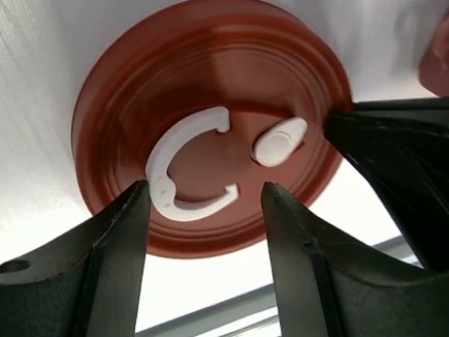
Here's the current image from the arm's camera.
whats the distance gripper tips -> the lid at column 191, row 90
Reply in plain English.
The straight-line distance between the gripper tips and the lid at column 191, row 90 is 0.039 meters.
